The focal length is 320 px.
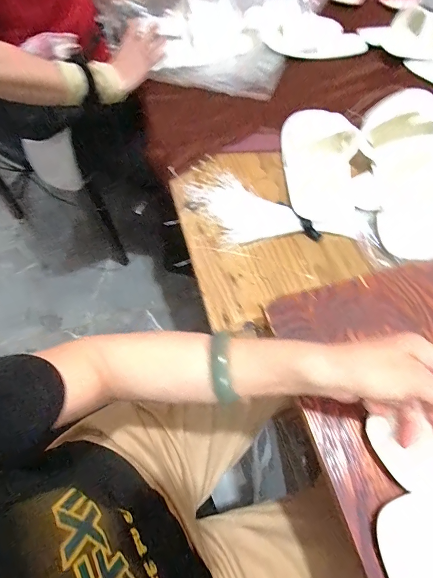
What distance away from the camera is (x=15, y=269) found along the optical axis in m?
1.177

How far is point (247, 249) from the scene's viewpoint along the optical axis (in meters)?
0.473

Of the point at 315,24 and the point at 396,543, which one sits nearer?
the point at 396,543

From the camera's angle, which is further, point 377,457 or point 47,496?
point 377,457

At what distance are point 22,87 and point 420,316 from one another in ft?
2.201

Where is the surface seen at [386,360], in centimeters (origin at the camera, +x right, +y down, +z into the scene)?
(12.9, 5.5, 24.6)

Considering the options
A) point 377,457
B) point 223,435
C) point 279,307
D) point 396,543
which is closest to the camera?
point 396,543

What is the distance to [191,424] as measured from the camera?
484mm

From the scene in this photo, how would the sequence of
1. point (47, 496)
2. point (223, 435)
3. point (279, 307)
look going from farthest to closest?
1. point (223, 435)
2. point (279, 307)
3. point (47, 496)

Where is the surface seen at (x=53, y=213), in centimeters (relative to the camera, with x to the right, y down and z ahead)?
(-61.5, -28.5, 121.9)

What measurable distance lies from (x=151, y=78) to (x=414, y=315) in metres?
0.663

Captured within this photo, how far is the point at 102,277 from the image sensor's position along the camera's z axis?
116.8cm

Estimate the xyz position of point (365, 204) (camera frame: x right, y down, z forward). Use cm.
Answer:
(22.9, -13.0, 49.5)

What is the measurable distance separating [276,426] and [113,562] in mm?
725

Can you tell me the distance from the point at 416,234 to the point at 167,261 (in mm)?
838

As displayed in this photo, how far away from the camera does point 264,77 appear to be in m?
0.694

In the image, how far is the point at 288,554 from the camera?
40.0 centimetres

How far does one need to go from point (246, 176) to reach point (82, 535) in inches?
19.51

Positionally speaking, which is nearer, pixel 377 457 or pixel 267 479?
pixel 377 457

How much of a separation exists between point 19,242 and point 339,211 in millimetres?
1224

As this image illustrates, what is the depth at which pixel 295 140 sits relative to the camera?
572 millimetres

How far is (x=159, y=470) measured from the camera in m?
0.430

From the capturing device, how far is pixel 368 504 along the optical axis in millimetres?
278
